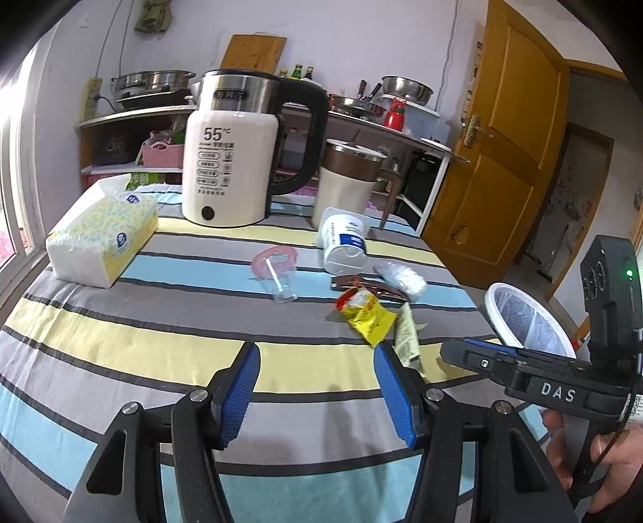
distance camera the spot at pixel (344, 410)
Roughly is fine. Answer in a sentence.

Relative to the camera, the spot at pixel (344, 410) sits at a depth of 154mm.

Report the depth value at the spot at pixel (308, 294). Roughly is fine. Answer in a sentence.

From the viewpoint of this photo, the spot at pixel (308, 294) is 247mm away.

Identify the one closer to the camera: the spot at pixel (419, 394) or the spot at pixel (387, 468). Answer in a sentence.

Weighing the spot at pixel (419, 394) against the spot at pixel (387, 468) for camera distance, the nearer is the spot at pixel (419, 394).

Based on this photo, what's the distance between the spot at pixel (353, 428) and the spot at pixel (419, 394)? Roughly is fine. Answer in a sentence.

The 3D distance between the spot at pixel (353, 428) and the spot at pixel (419, 394) comes to 90mm.

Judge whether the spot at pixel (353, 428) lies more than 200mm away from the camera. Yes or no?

no

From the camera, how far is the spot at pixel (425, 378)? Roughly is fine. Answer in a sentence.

Relative to the camera, the spot at pixel (425, 378) sits at a depth of 189mm.

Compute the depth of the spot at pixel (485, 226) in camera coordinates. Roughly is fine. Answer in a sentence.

The picture puts the spot at pixel (485, 226) at a depth of 1199mm.

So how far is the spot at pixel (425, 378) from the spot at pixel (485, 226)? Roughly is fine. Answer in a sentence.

The Euclidean distance from the spot at pixel (425, 378) to the spot at pixel (485, 226) measures 1414mm.

